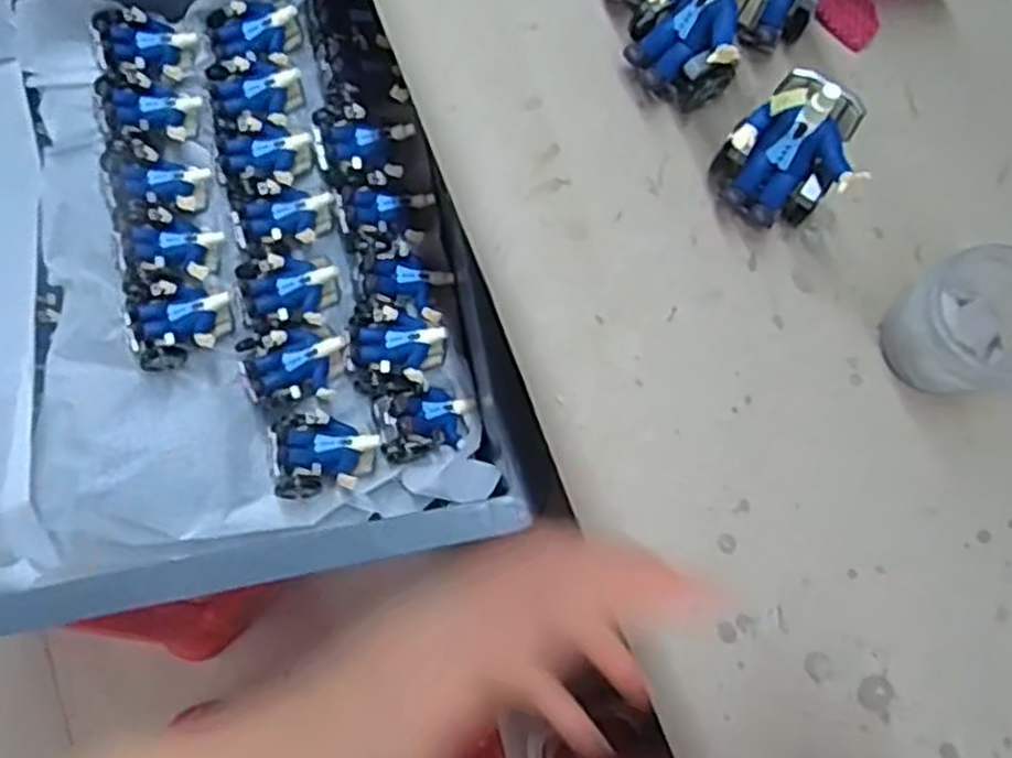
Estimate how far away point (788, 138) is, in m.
0.319
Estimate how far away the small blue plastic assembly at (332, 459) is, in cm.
49.3
